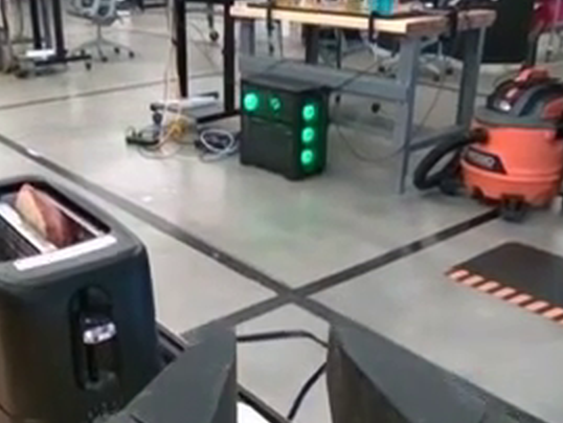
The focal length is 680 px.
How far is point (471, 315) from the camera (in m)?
2.318
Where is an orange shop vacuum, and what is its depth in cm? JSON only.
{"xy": [507, 162], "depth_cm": 304.5}
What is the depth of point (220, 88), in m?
4.901
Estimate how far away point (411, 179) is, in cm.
349.8
